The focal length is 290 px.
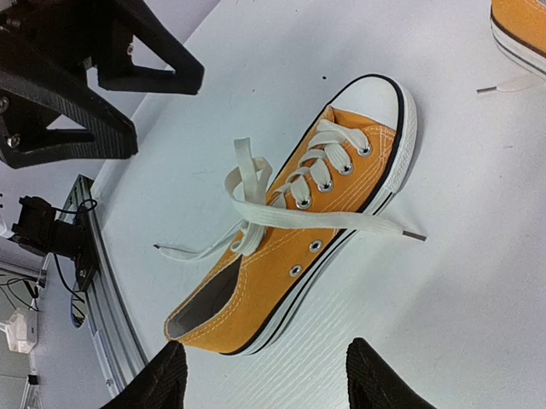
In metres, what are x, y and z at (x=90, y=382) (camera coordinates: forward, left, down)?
(0.348, 0.280, 0.280)

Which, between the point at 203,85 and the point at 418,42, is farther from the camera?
the point at 203,85

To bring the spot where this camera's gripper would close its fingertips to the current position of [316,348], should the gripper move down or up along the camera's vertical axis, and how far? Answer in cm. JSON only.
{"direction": "down", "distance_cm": 5.3}

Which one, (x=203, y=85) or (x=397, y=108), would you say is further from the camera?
(x=203, y=85)

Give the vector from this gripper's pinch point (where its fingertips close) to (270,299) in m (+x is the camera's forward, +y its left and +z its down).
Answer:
(0.089, 0.000, 0.010)

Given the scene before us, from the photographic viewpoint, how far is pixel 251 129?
1.039ft

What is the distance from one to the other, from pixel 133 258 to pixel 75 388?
29.5 cm

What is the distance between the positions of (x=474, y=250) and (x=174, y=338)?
206 millimetres

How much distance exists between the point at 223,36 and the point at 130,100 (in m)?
0.256

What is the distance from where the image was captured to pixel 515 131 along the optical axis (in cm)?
15.3

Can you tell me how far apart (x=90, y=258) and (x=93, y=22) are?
1.335 ft

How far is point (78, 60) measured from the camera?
13.5cm

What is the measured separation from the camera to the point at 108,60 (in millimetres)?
144

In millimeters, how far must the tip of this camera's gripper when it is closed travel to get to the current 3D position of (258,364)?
145

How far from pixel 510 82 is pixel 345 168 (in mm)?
161

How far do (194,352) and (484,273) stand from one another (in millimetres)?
258

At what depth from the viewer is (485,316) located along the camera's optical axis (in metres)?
0.136

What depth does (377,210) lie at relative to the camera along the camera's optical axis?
0.194 m

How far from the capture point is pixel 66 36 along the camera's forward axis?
0.112m

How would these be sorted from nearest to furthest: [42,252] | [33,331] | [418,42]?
[418,42]
[42,252]
[33,331]

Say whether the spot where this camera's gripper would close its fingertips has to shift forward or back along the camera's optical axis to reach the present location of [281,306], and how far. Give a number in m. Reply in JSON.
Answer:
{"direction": "forward", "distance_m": 0.100}

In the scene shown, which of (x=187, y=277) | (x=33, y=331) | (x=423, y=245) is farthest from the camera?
(x=33, y=331)

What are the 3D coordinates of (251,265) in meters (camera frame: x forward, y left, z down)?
(0.173, 0.009, 0.036)

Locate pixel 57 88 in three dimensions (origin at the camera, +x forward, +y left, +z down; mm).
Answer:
(84, 77, -43)

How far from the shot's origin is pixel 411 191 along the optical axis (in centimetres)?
19.3

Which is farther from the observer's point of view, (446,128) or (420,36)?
(420,36)

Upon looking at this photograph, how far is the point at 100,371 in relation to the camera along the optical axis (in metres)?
0.336
